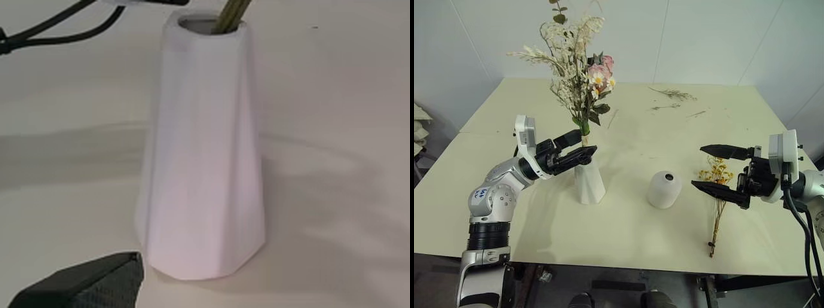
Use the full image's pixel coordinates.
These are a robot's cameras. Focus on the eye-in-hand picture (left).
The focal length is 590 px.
### For the log: distance between the spot at pixel [346, 151] and the spot at pixel [155, 107], in cm? Answer in a sentence.
I get 20.6 centimetres.

### For the log: distance between the spot at pixel [282, 171] and the spot at pixel [182, 85], in cm? Answer in a sentence.
I get 16.3 centimetres.

### For the log: distance between the spot at pixel [149, 217] and the spot at pixel [250, 48], in cm? Answer in a sentence.
I get 10.5 centimetres.

### Is the spot at pixel [250, 48] at a shallower depth than the spot at pixel [282, 171]?
yes

### The spot at pixel [149, 217] or the spot at pixel [346, 151]: which one is nearer the camera? Answer in a sentence.
The spot at pixel [149, 217] is nearer the lens.

